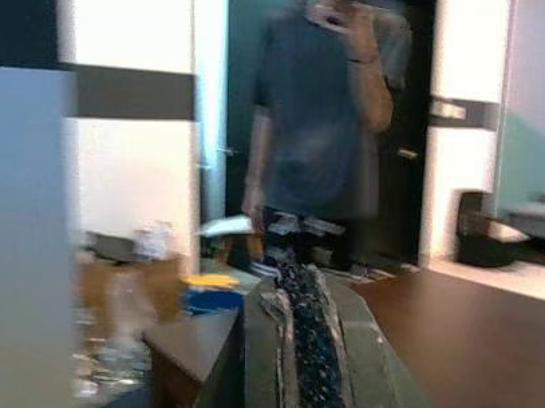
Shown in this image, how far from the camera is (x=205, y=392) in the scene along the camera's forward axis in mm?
76

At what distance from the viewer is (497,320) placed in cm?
87.9

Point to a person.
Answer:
(327, 110)

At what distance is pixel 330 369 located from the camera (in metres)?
0.076

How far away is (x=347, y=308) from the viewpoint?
8.5 cm

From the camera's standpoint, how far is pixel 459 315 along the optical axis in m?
0.887

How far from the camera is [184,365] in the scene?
66.2cm

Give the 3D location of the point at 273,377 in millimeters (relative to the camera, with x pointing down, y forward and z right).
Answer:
(24, 75, 0)

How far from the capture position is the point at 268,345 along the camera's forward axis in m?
0.079

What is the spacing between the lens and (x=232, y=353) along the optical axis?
0.080 metres
